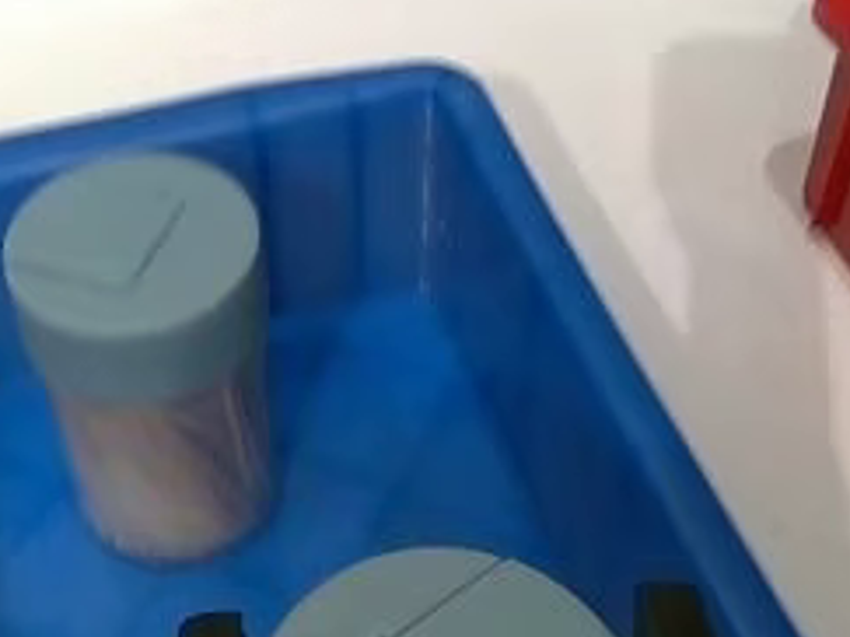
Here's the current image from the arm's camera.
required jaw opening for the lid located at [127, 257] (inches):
1.8
